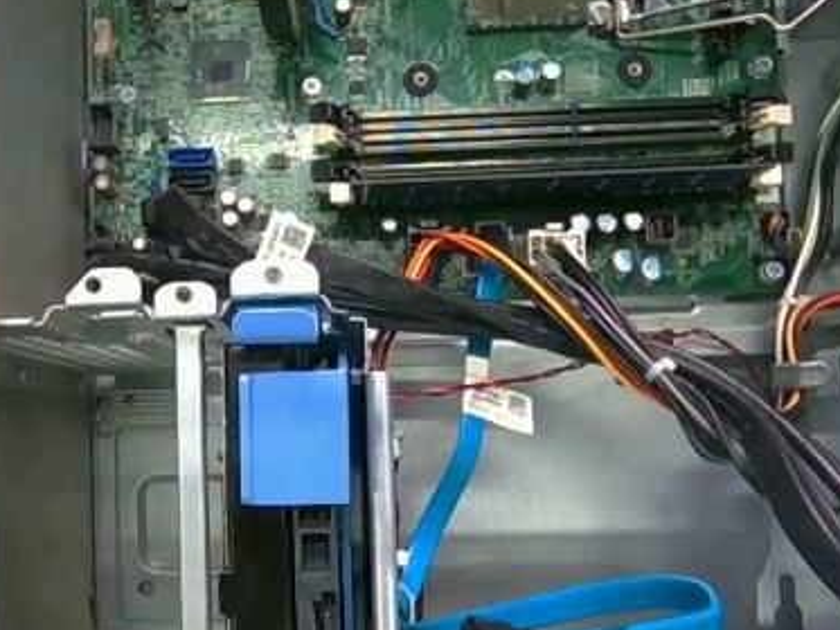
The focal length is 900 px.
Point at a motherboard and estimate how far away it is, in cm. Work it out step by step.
Pixel: (377, 41)
Opposite edges: (88, 70), (780, 70)
Apparent size = 780 − 88 = 692 px
True size ≈ 24.7 cm
Depth = focal length × true size / apparent size = 900 × 24.7 / 692 = 32.1 cm
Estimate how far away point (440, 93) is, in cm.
32.0
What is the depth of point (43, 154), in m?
0.27
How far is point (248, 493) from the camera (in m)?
0.18
